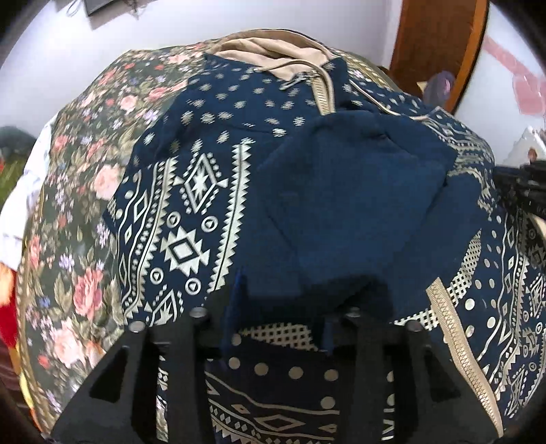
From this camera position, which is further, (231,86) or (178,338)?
(231,86)

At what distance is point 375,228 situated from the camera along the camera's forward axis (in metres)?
0.114

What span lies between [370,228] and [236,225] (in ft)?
0.302

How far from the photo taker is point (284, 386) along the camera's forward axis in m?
0.094

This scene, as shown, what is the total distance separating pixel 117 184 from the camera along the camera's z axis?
190mm

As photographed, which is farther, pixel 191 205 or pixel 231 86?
pixel 231 86

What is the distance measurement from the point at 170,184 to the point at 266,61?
8.14 inches

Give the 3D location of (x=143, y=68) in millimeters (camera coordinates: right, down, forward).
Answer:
(-318, -371, 335)

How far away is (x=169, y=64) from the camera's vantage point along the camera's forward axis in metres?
0.361

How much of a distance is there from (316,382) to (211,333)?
73 millimetres

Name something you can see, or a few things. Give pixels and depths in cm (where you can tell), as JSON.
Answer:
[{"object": "dark floral bedspread", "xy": [78, 191]}, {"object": "navy hoodie", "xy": [190, 211], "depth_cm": 15.5}]

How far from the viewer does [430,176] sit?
0.113 meters

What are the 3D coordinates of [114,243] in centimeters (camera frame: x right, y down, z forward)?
(-17.4, 2.5, 18.1)

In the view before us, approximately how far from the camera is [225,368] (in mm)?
106

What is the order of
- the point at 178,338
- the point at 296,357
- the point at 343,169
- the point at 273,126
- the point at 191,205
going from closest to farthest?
the point at 178,338, the point at 296,357, the point at 343,169, the point at 191,205, the point at 273,126

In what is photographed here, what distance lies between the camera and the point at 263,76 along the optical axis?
7.98 inches

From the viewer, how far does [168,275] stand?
13.8 centimetres

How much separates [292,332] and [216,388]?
0.066m
